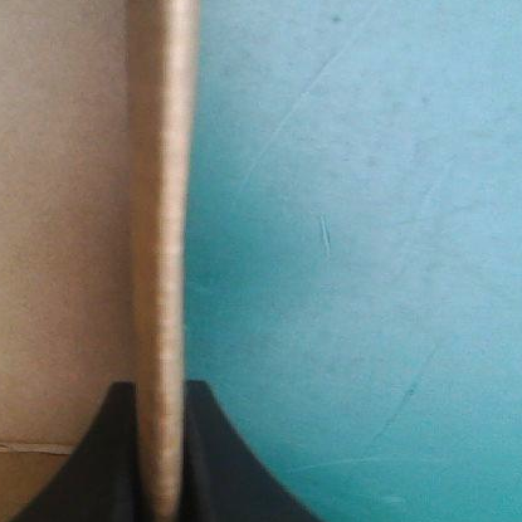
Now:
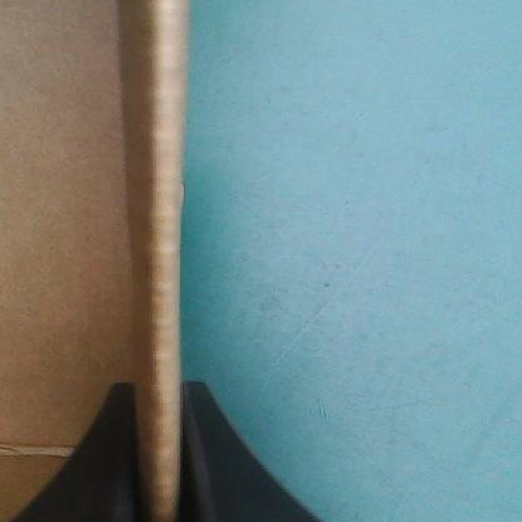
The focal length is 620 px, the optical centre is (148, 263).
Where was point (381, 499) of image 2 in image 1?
[413, 351]
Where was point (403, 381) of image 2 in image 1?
[459, 175]
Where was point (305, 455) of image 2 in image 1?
[300, 302]
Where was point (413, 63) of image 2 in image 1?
out of view
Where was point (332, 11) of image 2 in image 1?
out of view
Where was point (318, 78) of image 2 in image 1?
out of view
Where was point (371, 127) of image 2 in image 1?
out of view
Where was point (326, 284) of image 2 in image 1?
[338, 18]
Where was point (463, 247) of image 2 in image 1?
out of view
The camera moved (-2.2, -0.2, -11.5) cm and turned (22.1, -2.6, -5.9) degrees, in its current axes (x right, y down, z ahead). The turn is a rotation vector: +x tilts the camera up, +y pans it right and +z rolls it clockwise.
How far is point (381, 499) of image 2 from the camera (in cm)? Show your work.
Match in image 1: (413, 351)
Lens distortion: small
Without the rotation = (413, 351) rotated by (-22.1, 2.6, 5.9) degrees = (466, 665)
Parallax in y = 665 - 499 = 166 px
Pixels from centre = 665 - 263 = 402 px
Depth = (focal length * move down - pixels from centre * move ahead) / parallax = (620 * (-0.2) - 402 * (-11.5)) / 166 = (-124 - (-4623)) / 166 = 4499 / 166 = 27.1 cm
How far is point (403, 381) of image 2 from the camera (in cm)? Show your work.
Match in image 1: (459, 175)
Lens distortion: small
Without the rotation = (459, 175) rotated by (-22.1, 2.6, 5.9) degrees = (501, 455)
Parallax in x = 501 - 403 = 98 px
Pixels from centre = 501 - 148 = 353 px
Depth = (focal length * move right - pixels from centre * move ahead) / parallax = (620 * (-2.2) - 353 * (-11.5)) / 98 = (-1364 - (-4059.5)) / 98 = 2695.5 / 98 = 27.5 cm
